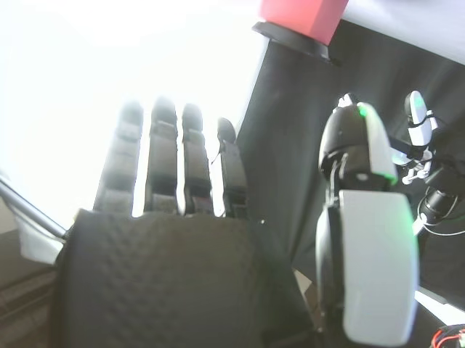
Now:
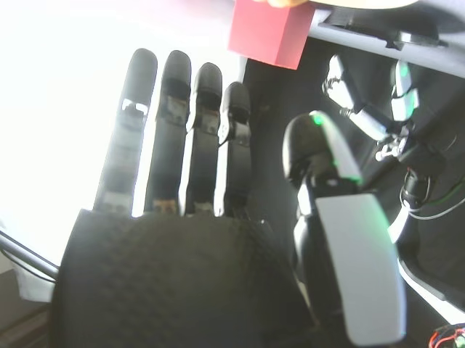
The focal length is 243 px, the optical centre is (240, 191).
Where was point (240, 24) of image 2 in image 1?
out of view
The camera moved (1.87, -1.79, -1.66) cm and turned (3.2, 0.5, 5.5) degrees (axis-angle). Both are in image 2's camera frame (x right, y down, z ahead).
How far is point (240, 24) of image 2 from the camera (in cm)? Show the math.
Match in image 1: out of view, so can't triangulate
Depth by eye ≈ 34.7 cm
